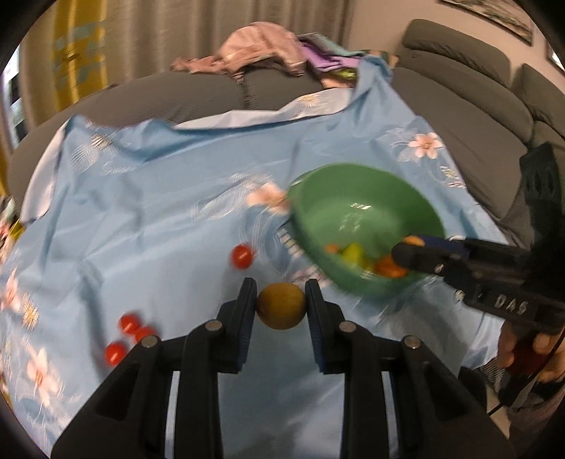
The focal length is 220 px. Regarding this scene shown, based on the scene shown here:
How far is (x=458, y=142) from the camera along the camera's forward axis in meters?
0.506

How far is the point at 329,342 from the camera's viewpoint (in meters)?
0.072

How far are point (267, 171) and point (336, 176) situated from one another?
145 mm

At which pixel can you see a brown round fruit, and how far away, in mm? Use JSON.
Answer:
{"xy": [281, 305], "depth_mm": 103}

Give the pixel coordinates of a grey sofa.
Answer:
[470, 117]

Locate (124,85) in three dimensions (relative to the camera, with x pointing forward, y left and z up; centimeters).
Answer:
(36.1, 42.7, 39.1)

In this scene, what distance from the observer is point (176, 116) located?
430 mm

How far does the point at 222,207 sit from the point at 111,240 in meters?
0.176

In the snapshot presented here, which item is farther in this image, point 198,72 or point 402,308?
point 198,72

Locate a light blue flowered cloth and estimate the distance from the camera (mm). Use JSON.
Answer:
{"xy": [159, 198], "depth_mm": 330}

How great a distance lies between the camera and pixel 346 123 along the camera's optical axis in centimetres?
59.3

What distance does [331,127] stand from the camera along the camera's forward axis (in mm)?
552

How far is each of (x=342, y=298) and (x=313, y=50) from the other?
2.374ft

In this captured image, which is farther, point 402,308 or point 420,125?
point 420,125

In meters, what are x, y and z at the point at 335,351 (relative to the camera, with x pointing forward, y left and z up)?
(0.069, -0.019, -0.044)

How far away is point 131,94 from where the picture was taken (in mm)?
358

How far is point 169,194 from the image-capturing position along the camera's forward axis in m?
0.338

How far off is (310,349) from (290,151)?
40.5cm

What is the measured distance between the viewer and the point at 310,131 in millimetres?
498

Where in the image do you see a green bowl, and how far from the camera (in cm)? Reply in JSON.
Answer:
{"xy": [364, 198], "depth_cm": 34.1}
